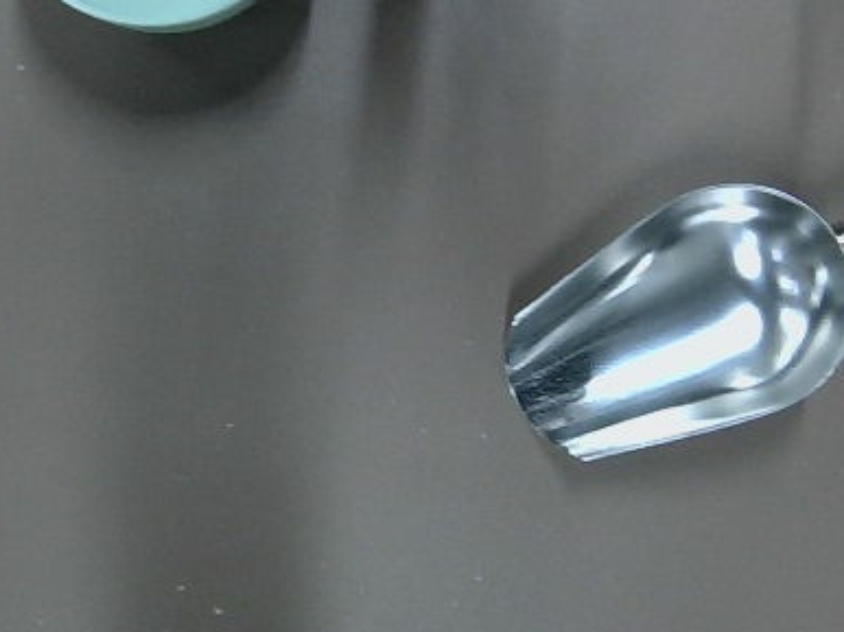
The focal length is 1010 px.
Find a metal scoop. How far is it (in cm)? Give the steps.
Location: (713, 313)
Edge pixels: (760, 187), (818, 384)
Apparent span = √((818 − 760)² + (384 − 187)²) = 205 px
Physical span ≈ 8.6 cm
Depth = focal length × physical span ÷ apparent span = 1010 × 8.6 ÷ 205 = 42.4 cm
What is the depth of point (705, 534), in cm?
45.7
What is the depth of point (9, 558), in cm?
45.6
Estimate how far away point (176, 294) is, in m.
0.461
